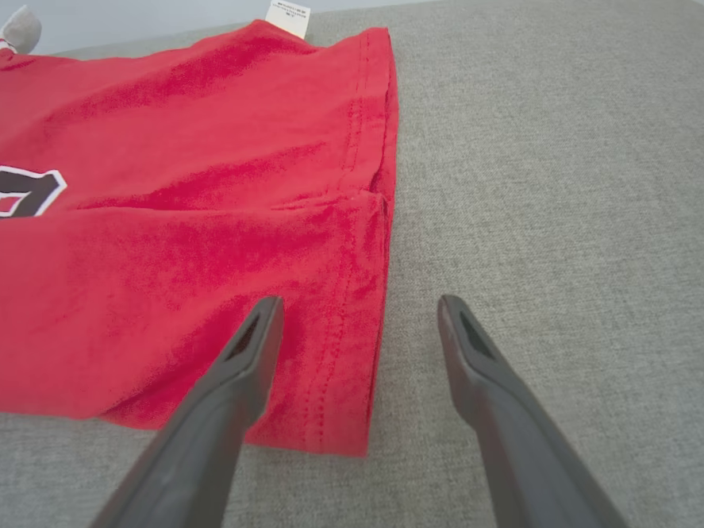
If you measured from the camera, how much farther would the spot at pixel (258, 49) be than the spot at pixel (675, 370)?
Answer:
4.1 inches.
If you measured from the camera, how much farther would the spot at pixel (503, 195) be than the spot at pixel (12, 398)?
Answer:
1.6 inches.
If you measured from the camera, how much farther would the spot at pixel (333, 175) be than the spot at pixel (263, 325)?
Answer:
2.8 inches.
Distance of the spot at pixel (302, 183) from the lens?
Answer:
6.5 inches.
